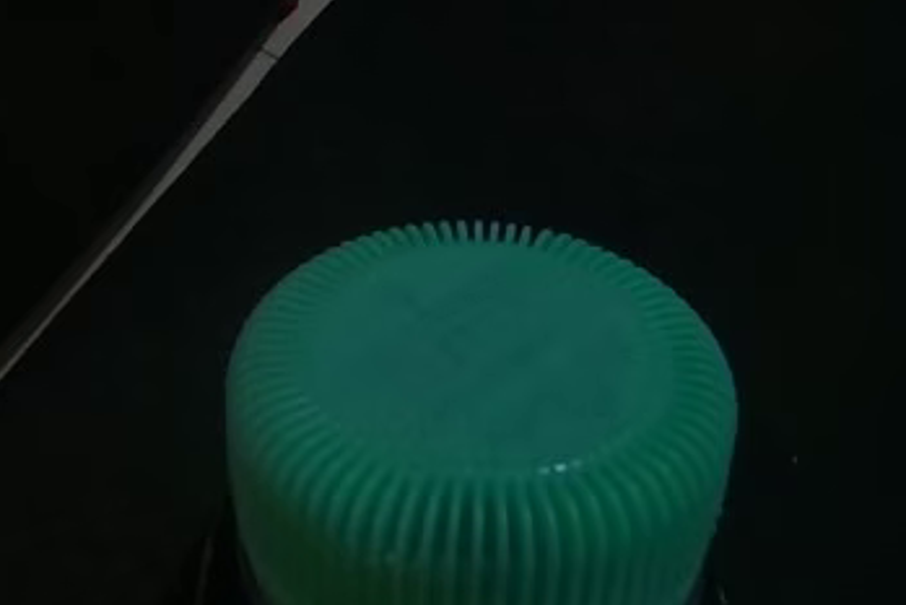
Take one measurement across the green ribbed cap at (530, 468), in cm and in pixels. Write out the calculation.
True size ≈ 3.1 cm
Edge pixels: (232, 468), (725, 468)
Size in the image = 725 − 232 = 493 px
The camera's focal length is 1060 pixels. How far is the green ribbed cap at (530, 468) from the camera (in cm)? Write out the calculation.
Depth = focal length × true size ÷ size in the image = 1060 × 3.1 ÷ 493 = 6.7 cm
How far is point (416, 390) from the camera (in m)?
0.066
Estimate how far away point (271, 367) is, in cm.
6.9
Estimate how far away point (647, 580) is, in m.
0.063
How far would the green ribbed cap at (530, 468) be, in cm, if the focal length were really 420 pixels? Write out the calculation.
Depth = focal length × true size ÷ size in the image = 420 × 3.1 ÷ 493 = 2.6 cm
